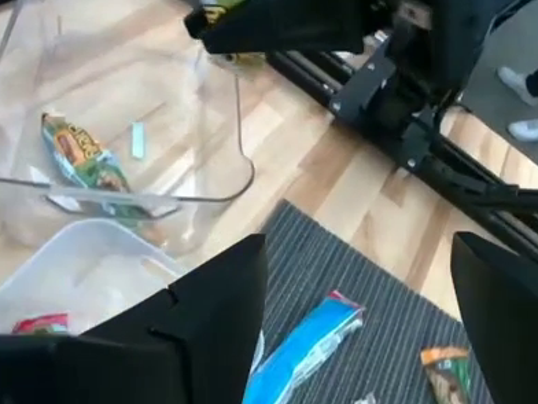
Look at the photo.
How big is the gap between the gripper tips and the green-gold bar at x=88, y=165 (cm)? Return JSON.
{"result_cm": 31.5}
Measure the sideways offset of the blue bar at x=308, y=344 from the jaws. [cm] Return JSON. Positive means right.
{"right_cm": -2.3}
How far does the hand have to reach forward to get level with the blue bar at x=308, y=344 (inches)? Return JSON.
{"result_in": 7.5}
